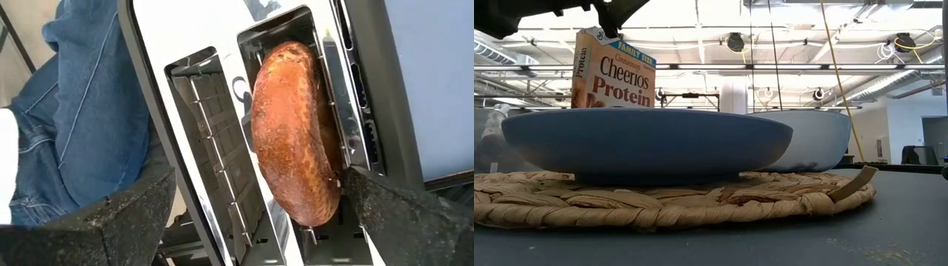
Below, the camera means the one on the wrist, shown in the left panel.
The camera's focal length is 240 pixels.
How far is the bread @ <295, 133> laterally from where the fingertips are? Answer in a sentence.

Measured left/right from the fingertips, the bread @ <295, 133> sits 1.2 cm right.

